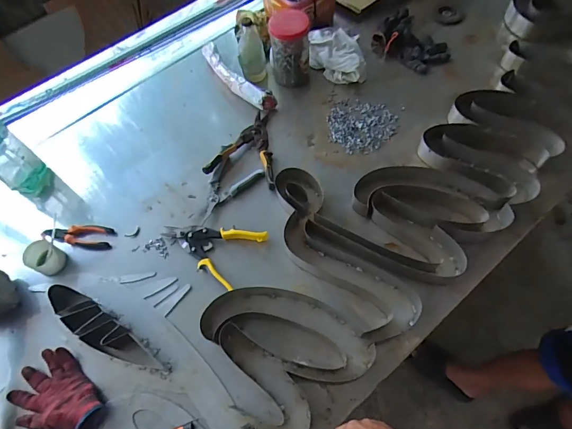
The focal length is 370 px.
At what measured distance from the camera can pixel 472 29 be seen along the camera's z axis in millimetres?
1104

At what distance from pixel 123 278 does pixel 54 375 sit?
216 mm

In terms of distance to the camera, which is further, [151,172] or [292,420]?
[151,172]

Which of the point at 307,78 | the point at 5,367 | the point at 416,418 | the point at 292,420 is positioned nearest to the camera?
the point at 292,420

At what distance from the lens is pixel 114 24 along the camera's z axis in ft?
5.748

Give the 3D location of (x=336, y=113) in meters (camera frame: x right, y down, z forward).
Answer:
(0.133, -0.269, 0.985)

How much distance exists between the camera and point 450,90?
997 millimetres

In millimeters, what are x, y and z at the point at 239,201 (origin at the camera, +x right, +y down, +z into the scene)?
(-111, -31, 877)

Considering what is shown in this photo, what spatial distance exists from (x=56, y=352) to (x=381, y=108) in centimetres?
93.0

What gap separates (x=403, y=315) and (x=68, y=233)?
751mm

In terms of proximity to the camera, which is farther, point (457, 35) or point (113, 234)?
point (457, 35)

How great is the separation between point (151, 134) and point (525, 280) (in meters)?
1.489

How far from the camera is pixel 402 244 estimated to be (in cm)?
80.1

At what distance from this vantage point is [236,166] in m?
0.932

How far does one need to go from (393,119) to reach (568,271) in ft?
3.416

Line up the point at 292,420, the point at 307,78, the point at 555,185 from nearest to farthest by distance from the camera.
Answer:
the point at 292,420 < the point at 555,185 < the point at 307,78

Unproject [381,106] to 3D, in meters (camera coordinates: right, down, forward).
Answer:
(0.254, -0.288, 0.988)

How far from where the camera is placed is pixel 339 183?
895mm

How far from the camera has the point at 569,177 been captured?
2.893 feet

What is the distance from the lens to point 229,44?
109.2cm

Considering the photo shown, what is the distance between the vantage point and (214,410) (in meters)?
0.670

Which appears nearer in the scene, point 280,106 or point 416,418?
point 280,106

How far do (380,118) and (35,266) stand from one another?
2.915 feet
